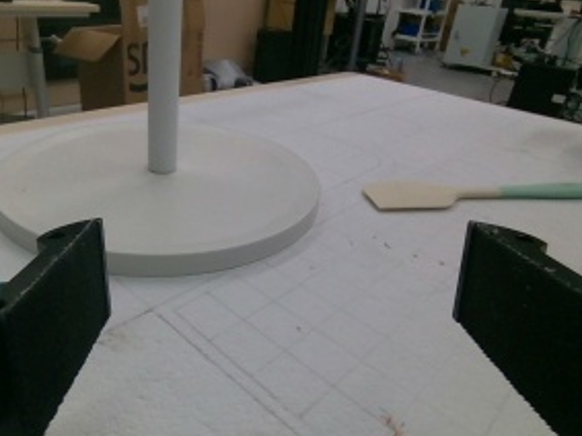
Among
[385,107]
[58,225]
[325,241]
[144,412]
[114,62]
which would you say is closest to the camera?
[144,412]

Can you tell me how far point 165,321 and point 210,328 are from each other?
2.0 centimetres

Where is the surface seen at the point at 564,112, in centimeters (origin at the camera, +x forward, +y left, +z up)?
(317.9, -179.9, 70.2)

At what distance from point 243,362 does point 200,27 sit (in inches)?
85.27

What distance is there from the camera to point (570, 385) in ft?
0.248

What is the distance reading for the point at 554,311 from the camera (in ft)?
0.258

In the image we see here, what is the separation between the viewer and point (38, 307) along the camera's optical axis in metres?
0.069

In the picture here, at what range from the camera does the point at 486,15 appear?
5.166 m

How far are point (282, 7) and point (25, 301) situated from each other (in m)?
3.755

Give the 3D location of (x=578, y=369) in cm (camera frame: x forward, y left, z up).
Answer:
(7.3, -4.4, -2.3)

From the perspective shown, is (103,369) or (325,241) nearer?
(103,369)

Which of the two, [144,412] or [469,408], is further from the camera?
[469,408]

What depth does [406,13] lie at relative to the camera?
5564 mm

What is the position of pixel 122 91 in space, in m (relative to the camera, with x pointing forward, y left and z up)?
(1.745, 0.683, 0.513)

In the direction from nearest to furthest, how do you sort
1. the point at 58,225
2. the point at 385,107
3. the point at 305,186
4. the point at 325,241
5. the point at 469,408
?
the point at 469,408 → the point at 58,225 → the point at 325,241 → the point at 305,186 → the point at 385,107

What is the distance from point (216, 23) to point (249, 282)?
333.8cm

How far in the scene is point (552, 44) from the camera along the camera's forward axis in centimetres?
345.4

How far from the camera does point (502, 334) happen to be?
0.305 feet

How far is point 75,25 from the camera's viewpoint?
2220 millimetres

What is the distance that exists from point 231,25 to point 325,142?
10.565ft

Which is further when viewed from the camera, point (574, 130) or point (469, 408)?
point (574, 130)

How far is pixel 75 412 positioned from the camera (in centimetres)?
14.2

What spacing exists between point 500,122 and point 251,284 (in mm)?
470
